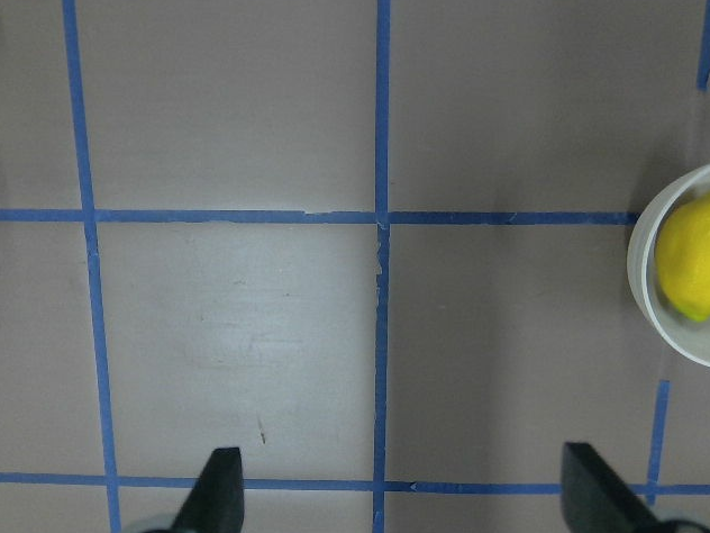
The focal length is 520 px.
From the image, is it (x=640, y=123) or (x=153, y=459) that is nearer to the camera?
(x=640, y=123)

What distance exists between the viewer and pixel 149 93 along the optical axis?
0.406 meters

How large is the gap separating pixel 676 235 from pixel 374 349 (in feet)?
0.801

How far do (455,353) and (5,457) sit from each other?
0.412 metres

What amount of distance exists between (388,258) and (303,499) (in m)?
0.232

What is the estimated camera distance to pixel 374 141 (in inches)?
16.07

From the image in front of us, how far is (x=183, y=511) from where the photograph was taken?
0.113 m

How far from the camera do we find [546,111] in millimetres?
401

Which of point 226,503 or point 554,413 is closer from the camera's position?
point 226,503

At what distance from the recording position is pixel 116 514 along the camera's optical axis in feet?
1.556

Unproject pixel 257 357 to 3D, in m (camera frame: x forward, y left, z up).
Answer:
(0.443, 0.083, -0.077)

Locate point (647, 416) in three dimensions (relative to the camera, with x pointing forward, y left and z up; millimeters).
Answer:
(444, -251, -129)

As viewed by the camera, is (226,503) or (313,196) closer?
(226,503)

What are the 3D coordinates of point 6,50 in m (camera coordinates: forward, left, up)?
(0.402, 0.270, 0.167)

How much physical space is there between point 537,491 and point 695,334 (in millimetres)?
189

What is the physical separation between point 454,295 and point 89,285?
0.996ft

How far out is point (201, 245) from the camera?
42.7 centimetres

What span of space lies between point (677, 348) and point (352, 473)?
10.97 inches

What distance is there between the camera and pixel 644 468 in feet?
1.486

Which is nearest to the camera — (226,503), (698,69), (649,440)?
(226,503)

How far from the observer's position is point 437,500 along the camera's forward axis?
463mm

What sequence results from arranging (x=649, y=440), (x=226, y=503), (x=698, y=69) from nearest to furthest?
(x=226, y=503) → (x=698, y=69) → (x=649, y=440)

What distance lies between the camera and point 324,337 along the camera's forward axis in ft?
1.439
